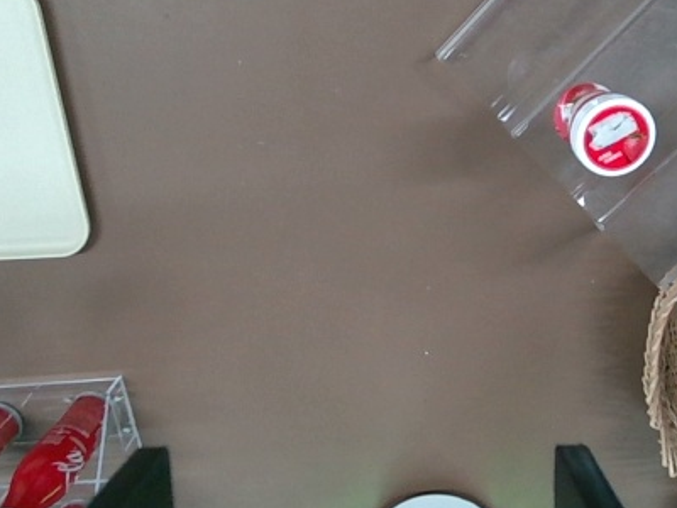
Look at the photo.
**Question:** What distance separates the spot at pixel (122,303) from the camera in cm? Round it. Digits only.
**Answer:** 69

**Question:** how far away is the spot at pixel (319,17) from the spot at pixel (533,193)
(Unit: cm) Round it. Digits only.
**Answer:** 25

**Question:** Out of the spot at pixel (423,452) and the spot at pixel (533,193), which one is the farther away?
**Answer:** spot at pixel (423,452)

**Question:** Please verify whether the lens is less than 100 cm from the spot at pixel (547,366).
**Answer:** yep

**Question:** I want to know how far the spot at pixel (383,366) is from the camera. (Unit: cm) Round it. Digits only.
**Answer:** 70

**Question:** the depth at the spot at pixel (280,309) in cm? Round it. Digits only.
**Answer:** 68

